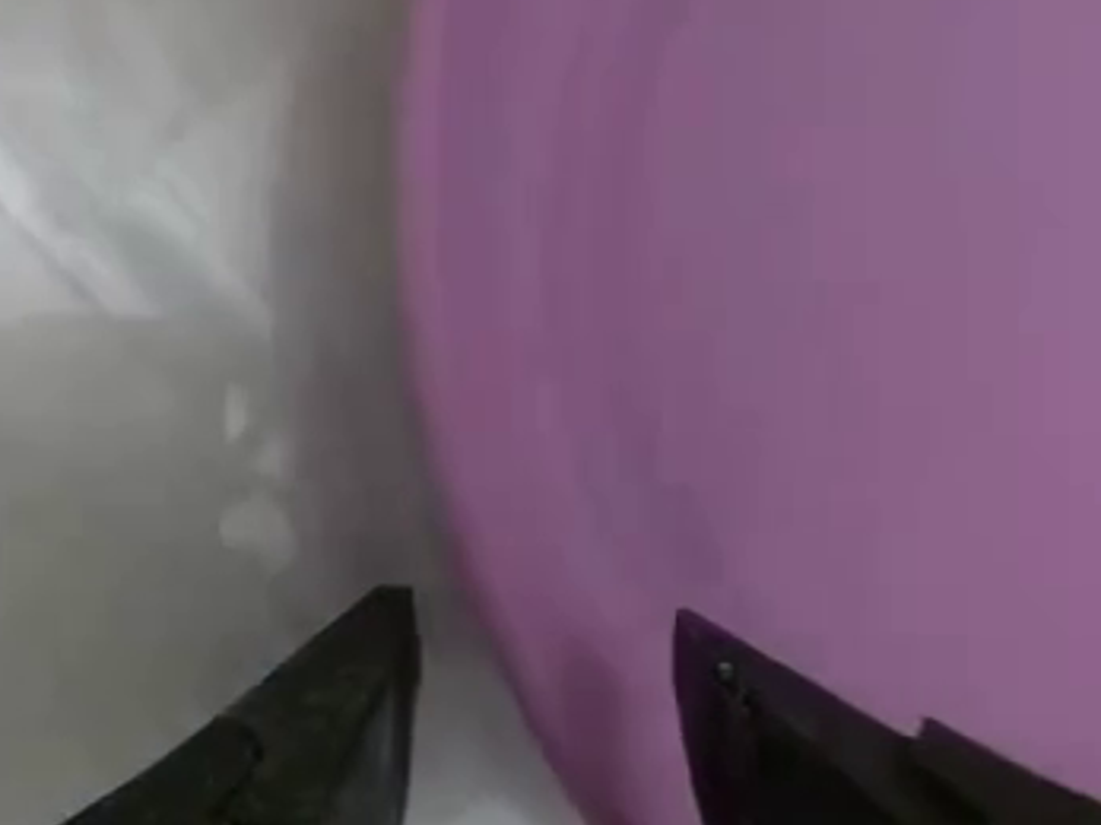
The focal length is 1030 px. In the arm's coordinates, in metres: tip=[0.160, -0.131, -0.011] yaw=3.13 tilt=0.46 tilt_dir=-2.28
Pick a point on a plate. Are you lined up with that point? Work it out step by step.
Plate: pixel (931, 287)
Going straight down, the gripper lands at: (525, 622)
Offset right in the picture: about 0.058 m
Offset up in the picture: about 0.040 m
Picture right, in the arm's axes = (cos(yaw), sin(yaw)) = (cos(3.13), sin(3.13)) = (-1.000, 0.012)
Picture up, in the arm's axes = (-sin(yaw), cos(yaw)) = (-0.012, -1.000)
Move = offset right * picture right + offset up * picture up = 0.058 * (-1.000, 0.012) + 0.040 * (-0.012, -1.000) = (-0.058, -0.039) m
New position = tip + move = (0.160, -0.131) + (-0.058, -0.039) = (0.102, -0.170) m
Distance to move = sqrt((-0.058)^2 + (-0.039)^2) = 0.070 m
Lined up (within 0.02 m)? 0.070 >= 0.02, so no
